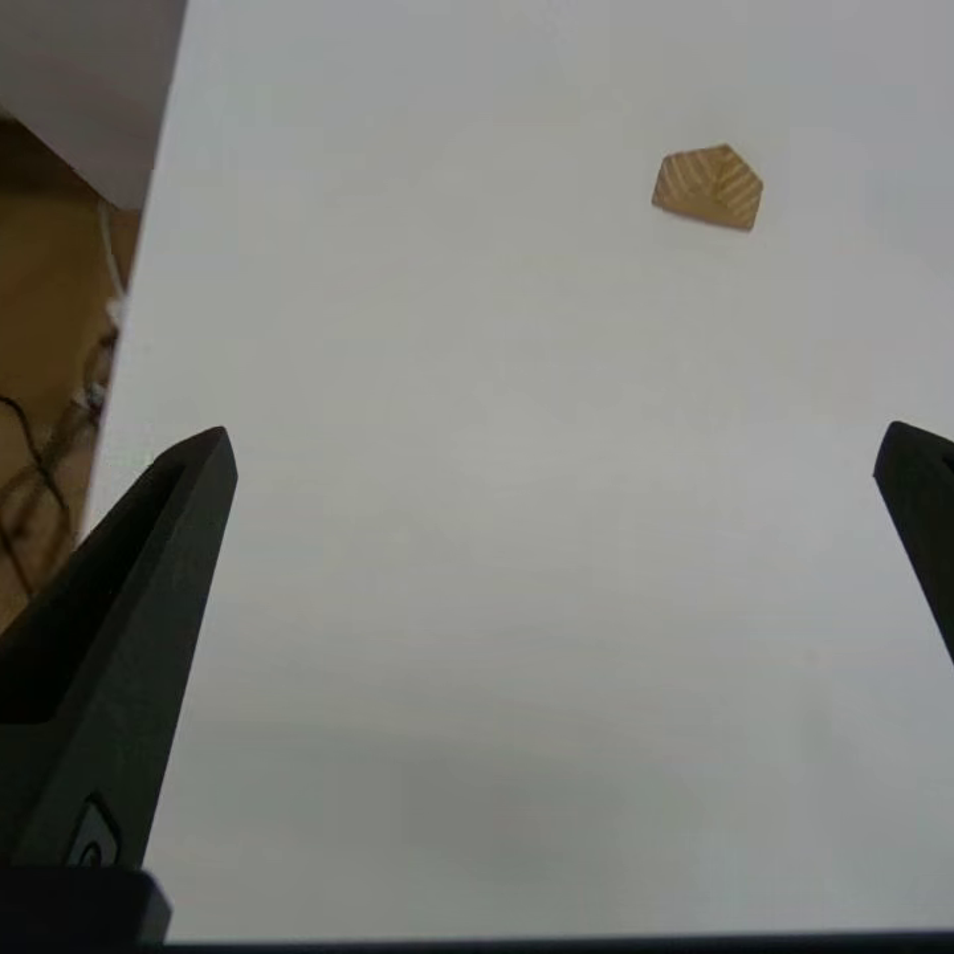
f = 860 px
(1) is the wedge @ (708, 188) thinner than 2 cm across
Answer yes or no.
Solution: No
(2) What is the distance between the camera and the wedge @ (708, 188)? Tell me briefly.
Solution: About 38.5 cm from the camera.
(3) Tell me the actual length of the wedge @ (708, 188). Answer in a sentence.
Solution: That's around 4.8 cm.
